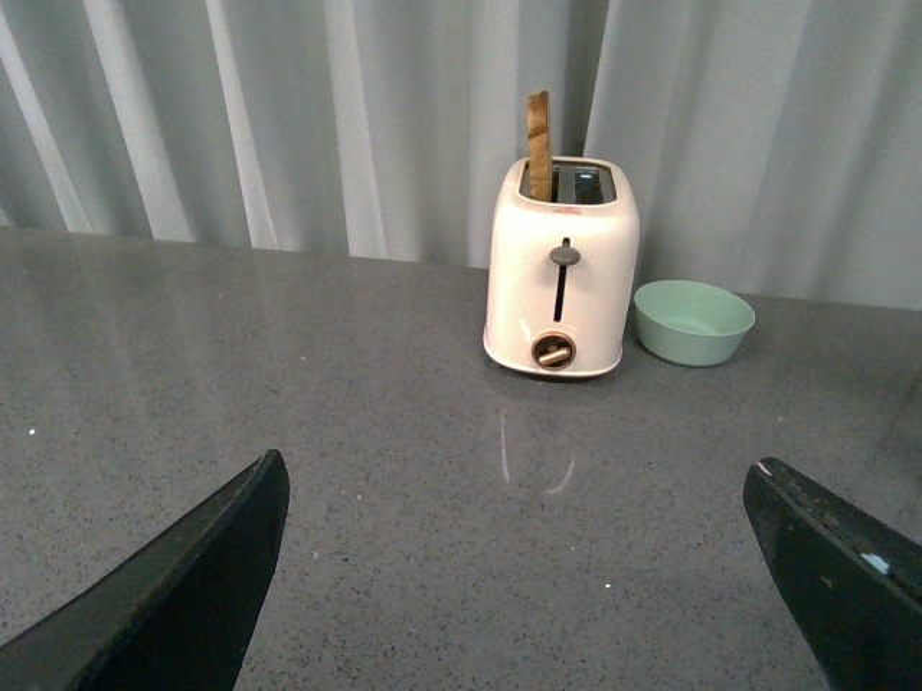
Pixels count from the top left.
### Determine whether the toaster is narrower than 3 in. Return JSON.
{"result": false}

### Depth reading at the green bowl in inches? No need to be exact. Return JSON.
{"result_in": 26}

